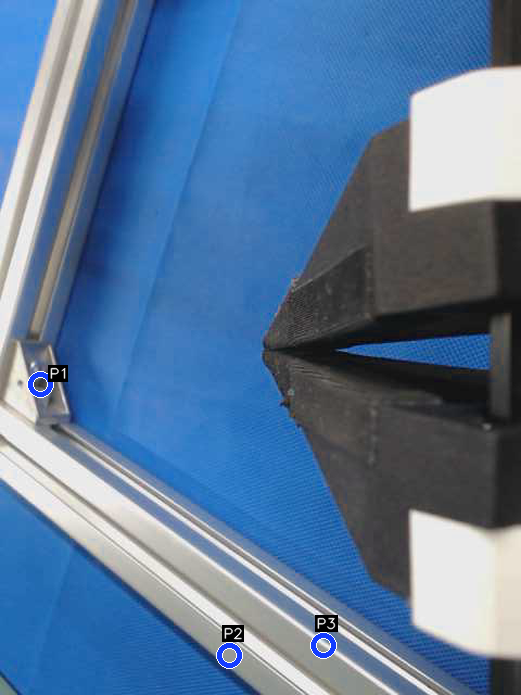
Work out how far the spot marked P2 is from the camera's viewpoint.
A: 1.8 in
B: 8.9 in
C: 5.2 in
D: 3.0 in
B
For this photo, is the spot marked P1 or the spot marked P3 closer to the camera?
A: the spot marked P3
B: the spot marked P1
A
